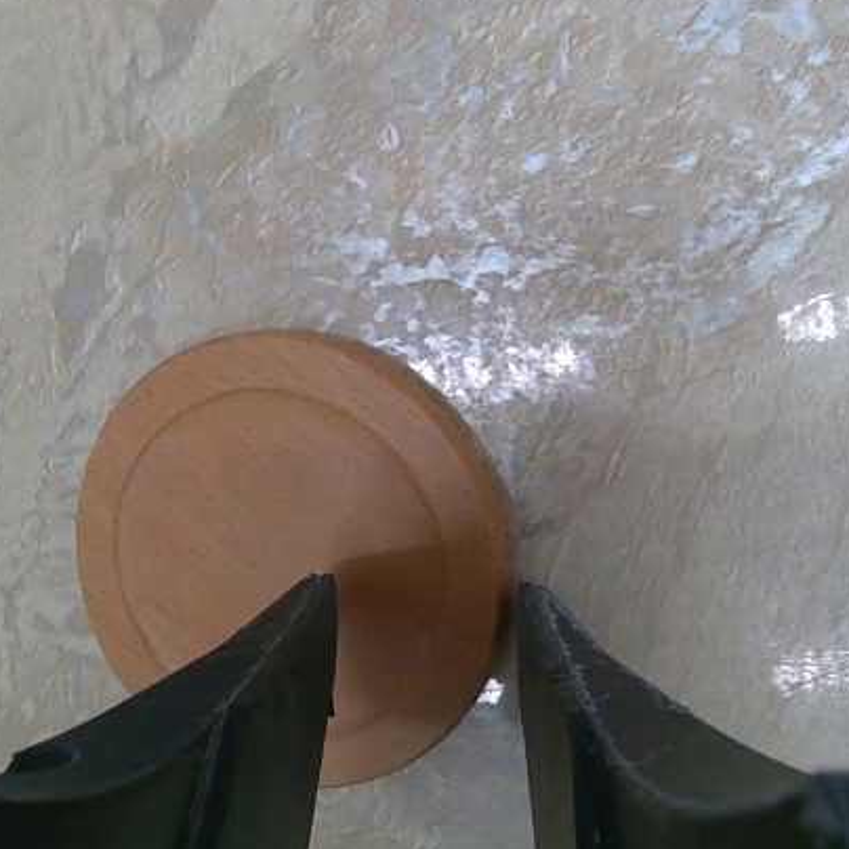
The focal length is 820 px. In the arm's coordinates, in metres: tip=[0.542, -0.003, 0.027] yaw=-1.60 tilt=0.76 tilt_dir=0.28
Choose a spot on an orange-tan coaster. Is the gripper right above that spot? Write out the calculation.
Orange-tan coaster: at (249, 499)
Going straight down, the gripper lands at: (426, 597)
Gap right in the image ~ -0.035 m
Gap up in the image ~ 0.016 m
Image right, in the arm's axes = (cos(yaw), sin(yaw)) = (cos(-1.60), sin(-1.60)) = (-0.029, -1.000)
Image up, in the arm's axes = (-sin(yaw), cos(yaw)) = (1.000, -0.029)
Move = gap right * image right + gap up * image up = -0.035 * (-0.029, -1.000) + 0.016 * (1.000, -0.029) = (0.017, 0.035) m
Target = tip + move = (0.542, -0.003) + (0.017, 0.035) = (0.559, 0.032) m
Distance to move = sqrt(0.017**2 + 0.035**2) = 0.039 m
Lined up (within 0.02 m)? 0.039 >= 0.02, so no
